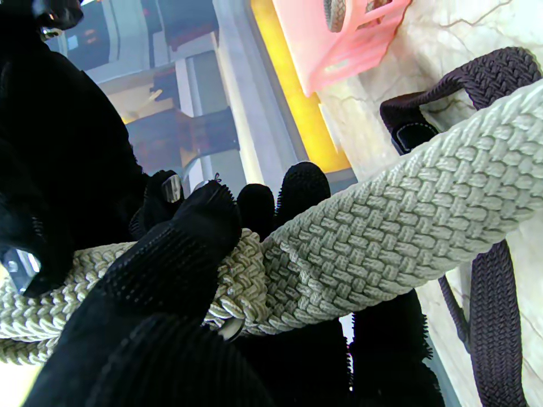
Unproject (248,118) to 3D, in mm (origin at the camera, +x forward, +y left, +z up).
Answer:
(618, 48, 167)

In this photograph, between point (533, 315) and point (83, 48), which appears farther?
point (83, 48)

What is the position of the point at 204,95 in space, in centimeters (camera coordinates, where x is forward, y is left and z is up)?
(66.0, 14.5, 23.0)

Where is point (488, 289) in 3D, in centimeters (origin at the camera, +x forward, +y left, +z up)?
(24.0, -15.7, -6.3)

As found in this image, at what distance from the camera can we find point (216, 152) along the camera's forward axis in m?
0.58

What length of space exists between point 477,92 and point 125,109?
67.6cm

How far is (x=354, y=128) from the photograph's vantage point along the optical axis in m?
0.47

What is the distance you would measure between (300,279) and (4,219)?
0.318 ft

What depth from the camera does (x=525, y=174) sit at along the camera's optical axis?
0.10 m

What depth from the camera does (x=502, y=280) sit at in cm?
23.0

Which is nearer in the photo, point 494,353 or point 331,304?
point 331,304

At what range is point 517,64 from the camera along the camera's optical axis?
0.16m

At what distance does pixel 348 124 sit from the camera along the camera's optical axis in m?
0.50

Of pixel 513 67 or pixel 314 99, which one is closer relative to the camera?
pixel 513 67

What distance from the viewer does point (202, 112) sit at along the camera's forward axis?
25.07 inches

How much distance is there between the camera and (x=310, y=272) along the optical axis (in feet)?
0.34

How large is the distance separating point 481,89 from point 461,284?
0.671 feet

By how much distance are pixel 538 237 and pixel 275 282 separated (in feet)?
0.58

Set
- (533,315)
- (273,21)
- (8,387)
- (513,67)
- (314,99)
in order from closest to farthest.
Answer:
(513,67)
(533,315)
(8,387)
(314,99)
(273,21)

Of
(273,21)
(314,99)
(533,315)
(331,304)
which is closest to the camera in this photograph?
(331,304)

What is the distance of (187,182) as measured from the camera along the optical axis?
55.0 centimetres

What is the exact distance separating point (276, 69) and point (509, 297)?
59.6 centimetres

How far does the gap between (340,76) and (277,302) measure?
0.865ft
